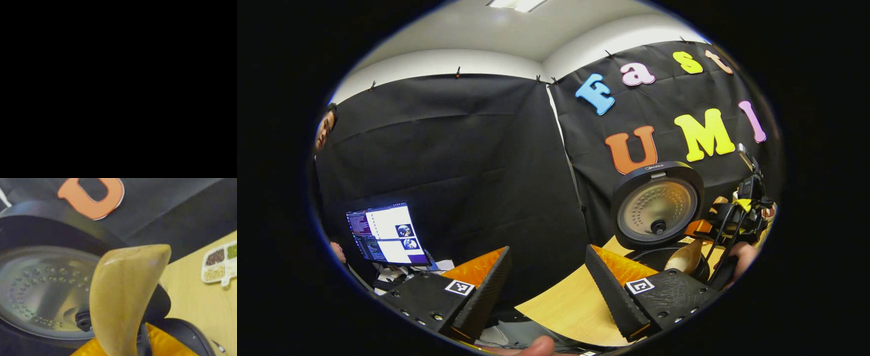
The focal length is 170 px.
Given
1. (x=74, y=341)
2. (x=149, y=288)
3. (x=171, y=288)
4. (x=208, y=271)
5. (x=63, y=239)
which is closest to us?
(x=149, y=288)

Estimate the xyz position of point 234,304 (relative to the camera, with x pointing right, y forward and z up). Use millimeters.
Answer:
(265, 306, -102)

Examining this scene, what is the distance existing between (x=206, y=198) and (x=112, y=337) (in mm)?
675

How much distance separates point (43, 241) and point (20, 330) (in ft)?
0.668

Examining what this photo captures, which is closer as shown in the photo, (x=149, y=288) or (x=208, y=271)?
(x=149, y=288)

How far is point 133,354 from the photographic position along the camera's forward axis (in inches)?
3.41

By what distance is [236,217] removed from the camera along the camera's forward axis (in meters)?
0.527

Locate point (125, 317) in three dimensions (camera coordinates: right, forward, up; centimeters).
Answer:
(0.3, 7.6, -2.7)

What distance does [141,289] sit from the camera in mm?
73

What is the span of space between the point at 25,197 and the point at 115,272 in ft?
3.102

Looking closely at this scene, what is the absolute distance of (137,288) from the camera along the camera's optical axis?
0.072 meters

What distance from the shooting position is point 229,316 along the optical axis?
0.300 meters

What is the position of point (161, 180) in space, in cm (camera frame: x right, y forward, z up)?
(16.8, 57.1, 39.2)

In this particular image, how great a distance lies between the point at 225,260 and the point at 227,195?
1.074ft

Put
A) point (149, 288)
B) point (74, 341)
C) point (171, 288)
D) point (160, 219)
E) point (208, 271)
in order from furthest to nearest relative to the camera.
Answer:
point (160, 219), point (171, 288), point (208, 271), point (74, 341), point (149, 288)

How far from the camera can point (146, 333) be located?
124 mm

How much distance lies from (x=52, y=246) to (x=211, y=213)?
65.2cm

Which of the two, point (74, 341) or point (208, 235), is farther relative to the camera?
point (208, 235)

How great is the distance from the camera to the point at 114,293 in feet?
0.238

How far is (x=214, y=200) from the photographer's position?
1.740ft

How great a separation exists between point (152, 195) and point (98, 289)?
25.88 inches

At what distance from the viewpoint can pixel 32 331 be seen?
0.233 meters
